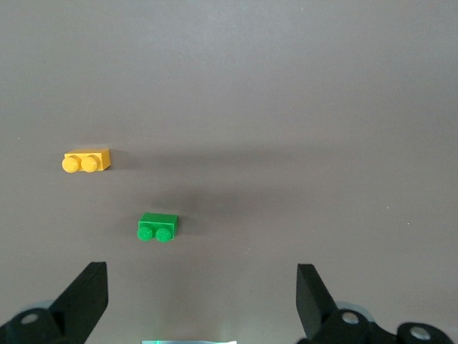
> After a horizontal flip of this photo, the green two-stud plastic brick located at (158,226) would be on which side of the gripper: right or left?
right
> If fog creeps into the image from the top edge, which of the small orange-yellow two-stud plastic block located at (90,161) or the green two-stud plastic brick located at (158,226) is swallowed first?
the small orange-yellow two-stud plastic block
